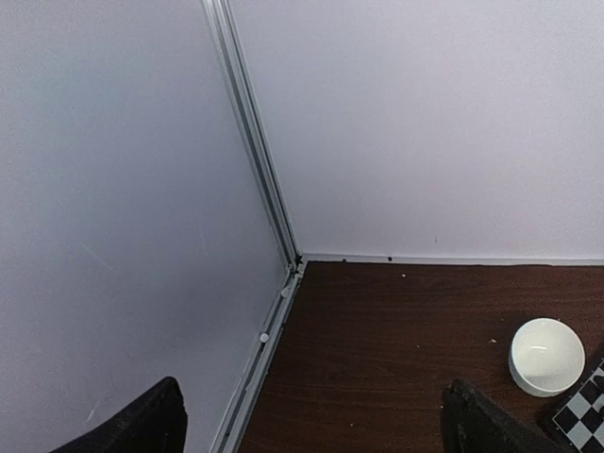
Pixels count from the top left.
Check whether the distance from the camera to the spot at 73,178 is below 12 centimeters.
Nope.
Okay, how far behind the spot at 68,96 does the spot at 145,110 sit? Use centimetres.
Approximately 9.8 centimeters.
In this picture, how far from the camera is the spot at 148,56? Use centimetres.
Approximately 29.9 centimeters.
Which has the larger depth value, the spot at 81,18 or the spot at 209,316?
The spot at 209,316.
